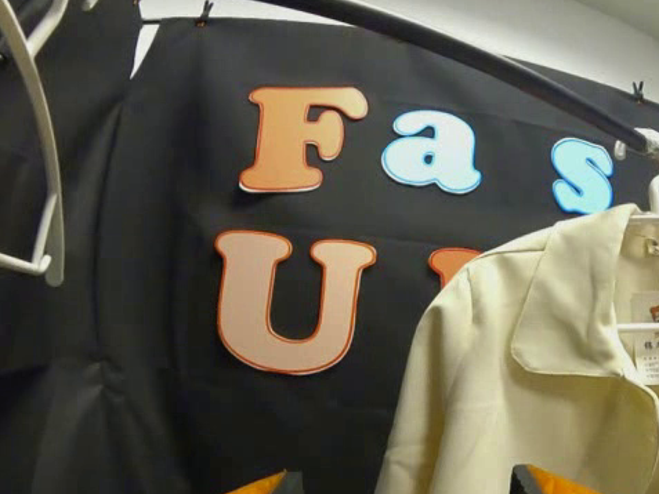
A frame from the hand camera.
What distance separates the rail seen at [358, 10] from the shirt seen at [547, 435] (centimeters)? around 37.3 centimeters
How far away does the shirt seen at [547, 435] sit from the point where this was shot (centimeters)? around 29.0 centimeters
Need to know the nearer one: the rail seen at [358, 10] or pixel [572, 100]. the rail seen at [358, 10]
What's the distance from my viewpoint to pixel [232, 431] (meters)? around 0.830 meters
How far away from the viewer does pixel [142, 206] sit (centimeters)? around 94.6 centimeters
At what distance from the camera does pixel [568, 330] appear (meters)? around 0.290 meters
